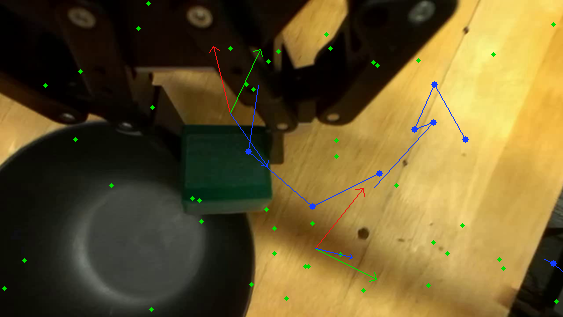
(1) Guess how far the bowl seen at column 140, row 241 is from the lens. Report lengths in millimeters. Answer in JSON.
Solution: {"estimate_mm": 247}
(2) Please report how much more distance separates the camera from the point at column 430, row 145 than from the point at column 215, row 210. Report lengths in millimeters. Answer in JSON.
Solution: {"estimate_mm": 128}
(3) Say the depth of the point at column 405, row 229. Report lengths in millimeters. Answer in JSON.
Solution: {"estimate_mm": 293}
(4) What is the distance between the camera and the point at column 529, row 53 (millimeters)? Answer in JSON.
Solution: {"estimate_mm": 302}
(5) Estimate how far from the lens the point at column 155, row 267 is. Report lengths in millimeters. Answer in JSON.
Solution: {"estimate_mm": 247}
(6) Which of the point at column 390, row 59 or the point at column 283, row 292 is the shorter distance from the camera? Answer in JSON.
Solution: {"estimate": "point at column 390, row 59"}
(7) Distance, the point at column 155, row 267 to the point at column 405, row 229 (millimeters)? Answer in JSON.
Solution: {"estimate_mm": 215}
